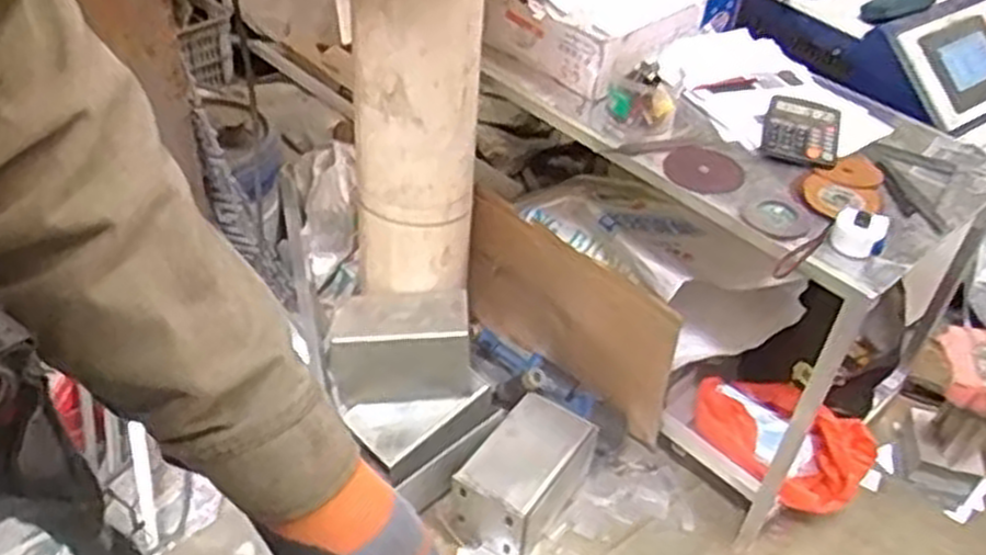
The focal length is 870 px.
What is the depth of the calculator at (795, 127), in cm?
137.9
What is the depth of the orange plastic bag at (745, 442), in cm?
153.1
